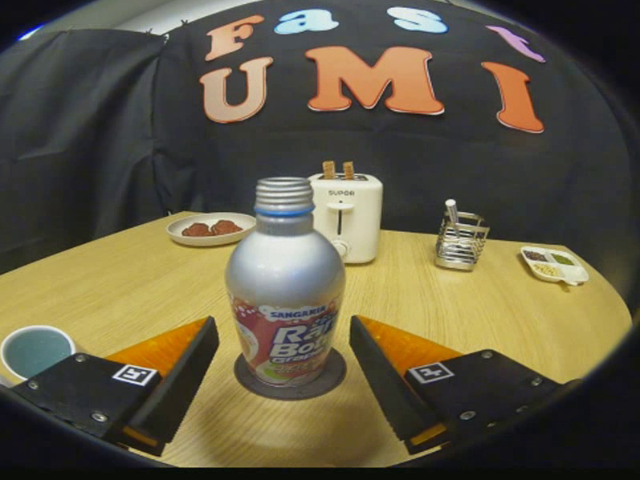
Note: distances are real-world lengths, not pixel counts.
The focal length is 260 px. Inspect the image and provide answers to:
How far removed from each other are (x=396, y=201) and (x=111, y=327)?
0.724 metres

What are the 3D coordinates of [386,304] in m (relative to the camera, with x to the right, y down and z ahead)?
(0.095, 0.102, 0.349)

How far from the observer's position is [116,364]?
0.214 ft

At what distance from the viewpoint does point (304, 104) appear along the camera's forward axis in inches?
26.65

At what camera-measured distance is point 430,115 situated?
58.9 centimetres

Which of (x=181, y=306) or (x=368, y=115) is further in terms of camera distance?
(x=368, y=115)

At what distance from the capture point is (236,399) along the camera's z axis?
0.172 m

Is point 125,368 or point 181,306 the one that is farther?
point 181,306

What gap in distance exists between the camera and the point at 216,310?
306 millimetres

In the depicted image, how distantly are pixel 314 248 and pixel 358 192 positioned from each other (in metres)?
0.299

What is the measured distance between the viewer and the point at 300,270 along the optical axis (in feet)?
0.423

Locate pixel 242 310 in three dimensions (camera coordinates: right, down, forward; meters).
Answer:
(-0.042, 0.046, 0.137)

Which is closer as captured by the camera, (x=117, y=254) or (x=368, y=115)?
(x=117, y=254)

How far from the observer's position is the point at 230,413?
0.507ft

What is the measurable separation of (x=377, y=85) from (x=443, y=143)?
0.253 metres

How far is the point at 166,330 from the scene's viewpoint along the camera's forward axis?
0.803ft

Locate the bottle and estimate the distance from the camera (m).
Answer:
(285, 287), 0.126 m

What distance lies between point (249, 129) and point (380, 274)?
66.5cm
